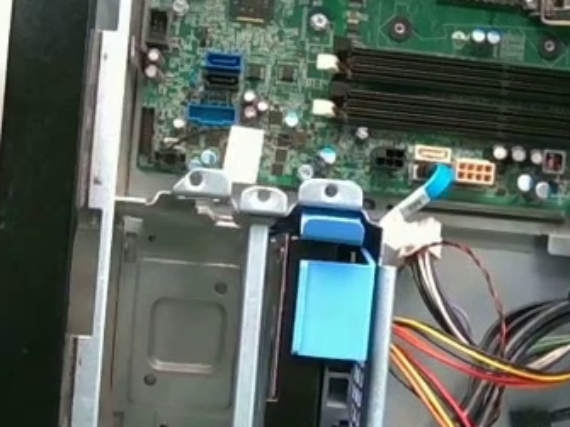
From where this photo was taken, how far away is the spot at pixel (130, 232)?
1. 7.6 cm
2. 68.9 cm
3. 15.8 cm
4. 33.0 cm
4. 33.0 cm
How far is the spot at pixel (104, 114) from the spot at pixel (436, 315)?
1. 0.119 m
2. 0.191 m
2. 0.191 m
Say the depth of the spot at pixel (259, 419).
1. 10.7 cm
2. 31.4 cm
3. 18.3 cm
3. 18.3 cm
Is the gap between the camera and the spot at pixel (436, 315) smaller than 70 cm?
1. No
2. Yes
2. Yes
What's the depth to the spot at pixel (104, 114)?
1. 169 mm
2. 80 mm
1. 169 mm
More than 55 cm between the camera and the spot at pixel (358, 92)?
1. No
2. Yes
1. No
